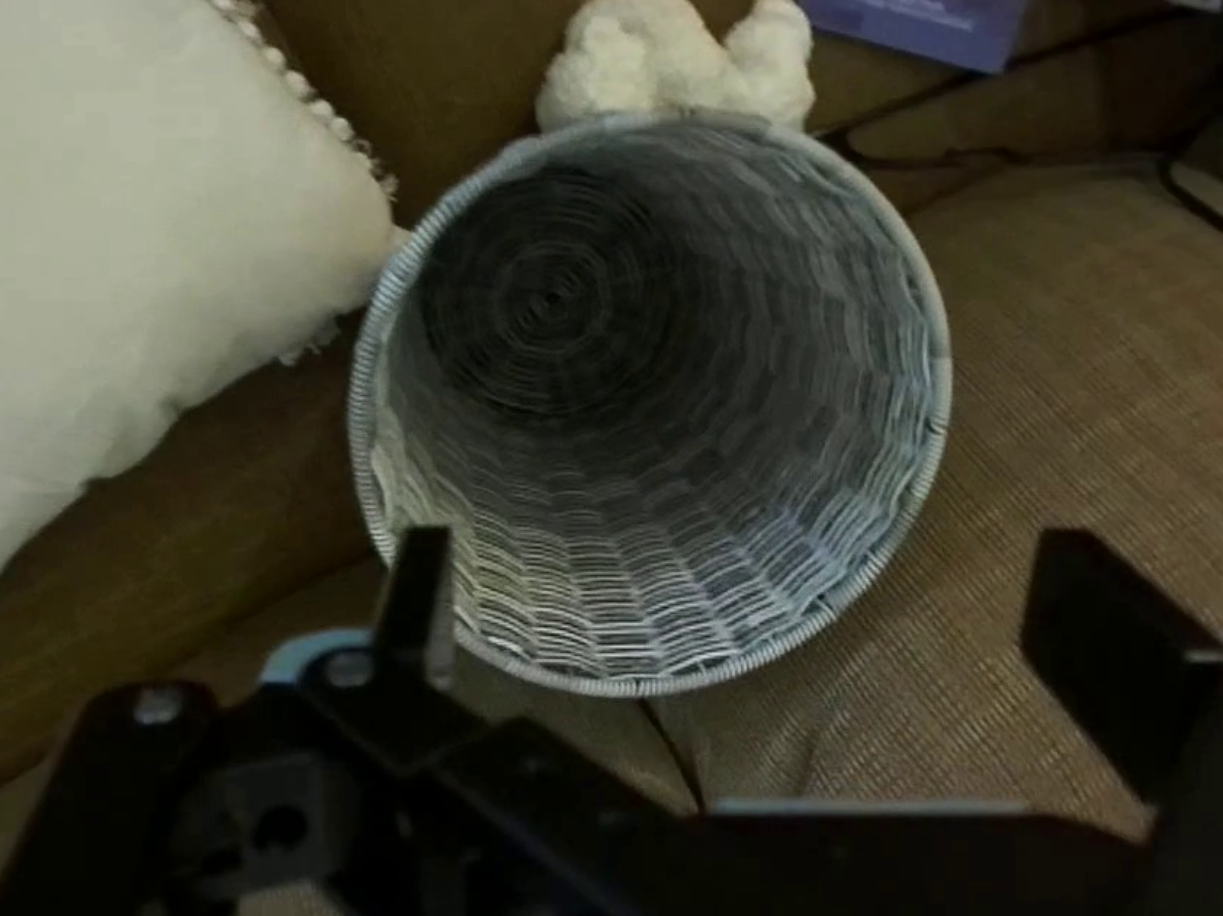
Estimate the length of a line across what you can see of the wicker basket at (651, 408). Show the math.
True span ≈ 29.0 cm
Edge pixels: (350, 406), (949, 406)
Span in the image = 949 − 350 = 599 px
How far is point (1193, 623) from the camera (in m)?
0.128
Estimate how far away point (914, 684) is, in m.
0.551
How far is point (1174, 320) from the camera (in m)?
0.620
